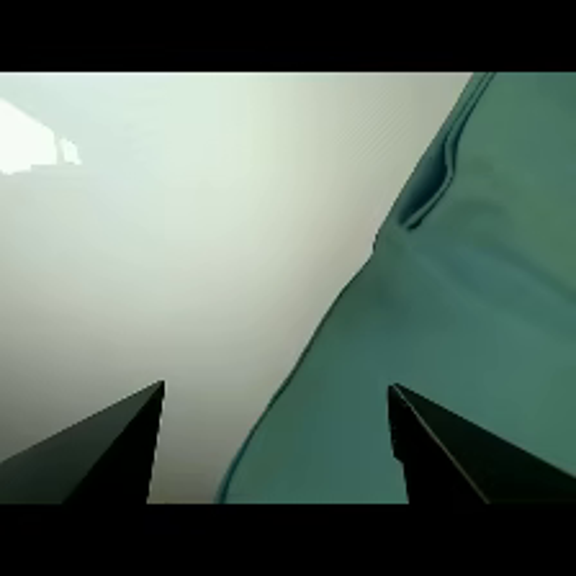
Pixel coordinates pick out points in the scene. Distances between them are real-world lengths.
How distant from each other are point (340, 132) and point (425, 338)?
0.107m

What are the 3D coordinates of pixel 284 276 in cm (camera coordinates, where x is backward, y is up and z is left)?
(-28.5, 1.0, -0.7)

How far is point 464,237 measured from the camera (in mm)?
288

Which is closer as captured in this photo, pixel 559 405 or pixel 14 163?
pixel 14 163

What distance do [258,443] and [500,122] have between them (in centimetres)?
18.9

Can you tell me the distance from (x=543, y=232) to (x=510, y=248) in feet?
0.061

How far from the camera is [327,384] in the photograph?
0.297 meters

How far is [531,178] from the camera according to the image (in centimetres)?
28.9

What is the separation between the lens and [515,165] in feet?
0.936

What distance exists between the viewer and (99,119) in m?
0.239

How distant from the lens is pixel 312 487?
311mm

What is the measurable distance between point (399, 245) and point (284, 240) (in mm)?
54

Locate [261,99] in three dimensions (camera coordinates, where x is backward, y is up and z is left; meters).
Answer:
(-0.253, 0.082, 0.003)

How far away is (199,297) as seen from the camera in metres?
0.277

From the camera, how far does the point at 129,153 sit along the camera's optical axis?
0.247 m

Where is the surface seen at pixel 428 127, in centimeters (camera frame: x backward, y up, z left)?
(-27.8, 7.7, -7.2)

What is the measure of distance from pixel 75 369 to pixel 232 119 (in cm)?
12.8

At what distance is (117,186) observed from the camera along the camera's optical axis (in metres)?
0.250

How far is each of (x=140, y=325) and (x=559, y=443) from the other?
0.233m
